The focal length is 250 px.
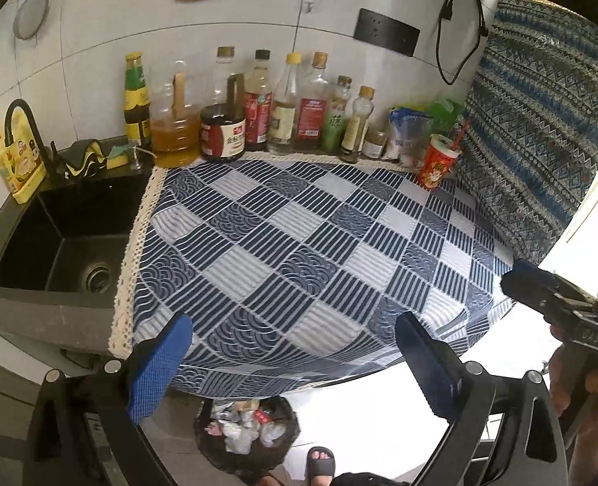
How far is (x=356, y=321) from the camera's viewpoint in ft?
1.087

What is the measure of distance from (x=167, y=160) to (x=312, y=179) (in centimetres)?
32.5

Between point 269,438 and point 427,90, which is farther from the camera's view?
point 427,90

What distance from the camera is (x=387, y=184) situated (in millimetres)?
575

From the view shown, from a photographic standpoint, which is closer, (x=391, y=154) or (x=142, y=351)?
(x=142, y=351)

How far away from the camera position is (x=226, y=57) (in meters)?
0.379

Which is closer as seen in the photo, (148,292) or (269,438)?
(148,292)

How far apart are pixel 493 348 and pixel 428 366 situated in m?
1.741

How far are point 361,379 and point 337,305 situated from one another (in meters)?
0.973

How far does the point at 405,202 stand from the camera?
0.542 m

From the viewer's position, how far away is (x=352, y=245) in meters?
0.427

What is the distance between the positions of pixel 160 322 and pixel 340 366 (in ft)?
0.980

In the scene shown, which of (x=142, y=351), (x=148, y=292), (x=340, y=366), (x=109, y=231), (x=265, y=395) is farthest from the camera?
(x=109, y=231)

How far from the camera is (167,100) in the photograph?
40.2 cm

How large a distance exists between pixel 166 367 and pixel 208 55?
1.942 ft

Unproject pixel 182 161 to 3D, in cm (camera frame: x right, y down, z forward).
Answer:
(-25.8, -18.2, 49.7)

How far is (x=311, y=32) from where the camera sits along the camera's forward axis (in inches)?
16.61

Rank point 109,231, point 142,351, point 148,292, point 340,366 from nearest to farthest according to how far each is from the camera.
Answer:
point 142,351 → point 148,292 → point 340,366 → point 109,231

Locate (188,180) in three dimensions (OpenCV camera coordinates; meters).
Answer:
(-0.225, -0.127, 0.468)

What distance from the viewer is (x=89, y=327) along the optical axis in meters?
0.249

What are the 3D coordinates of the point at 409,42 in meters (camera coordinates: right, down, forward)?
(0.284, -0.514, 0.445)

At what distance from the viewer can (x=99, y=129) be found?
46.5 cm

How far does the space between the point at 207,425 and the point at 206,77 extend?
79.6 centimetres
